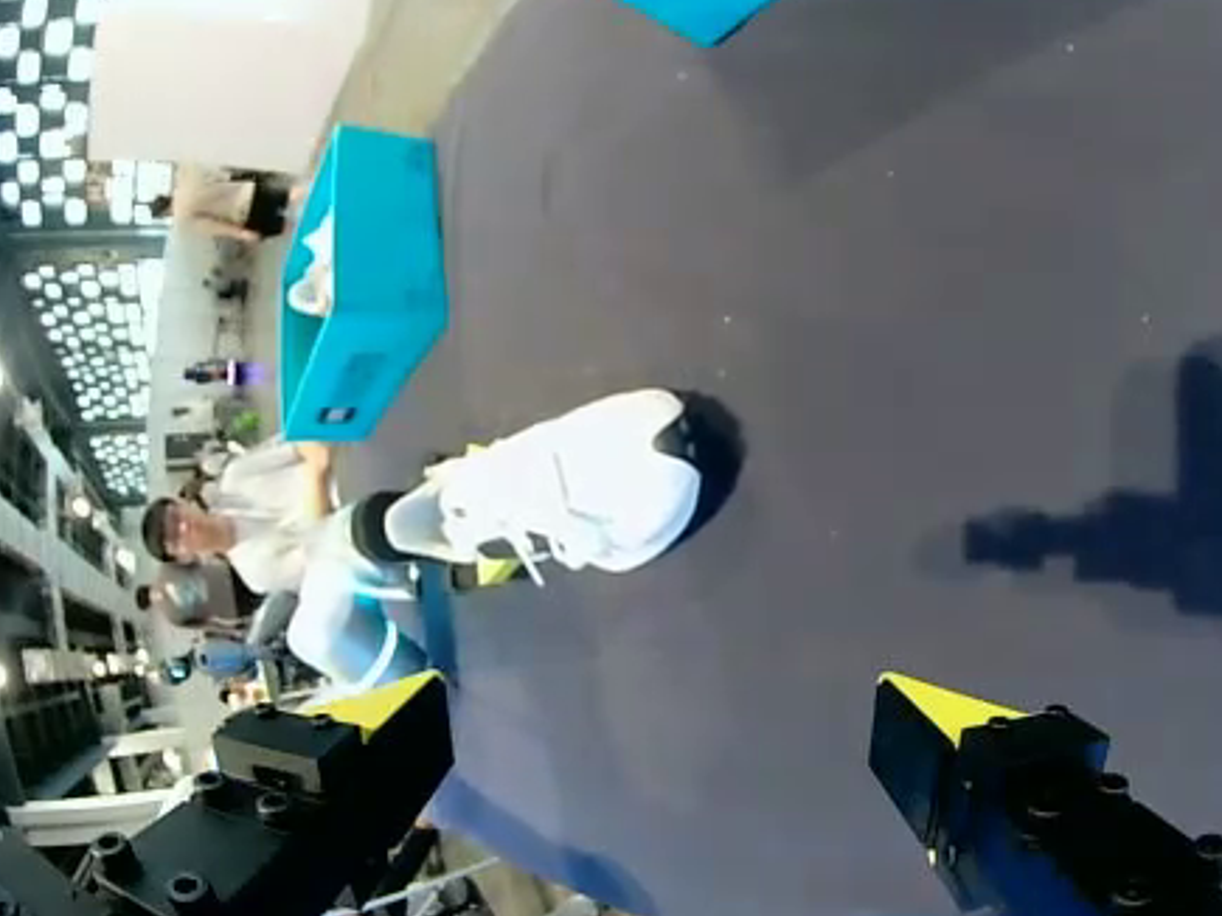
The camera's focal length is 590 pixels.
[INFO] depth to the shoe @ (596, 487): 34.0cm.
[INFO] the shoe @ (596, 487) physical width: 9.3cm.
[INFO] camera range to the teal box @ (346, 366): 63.0cm.
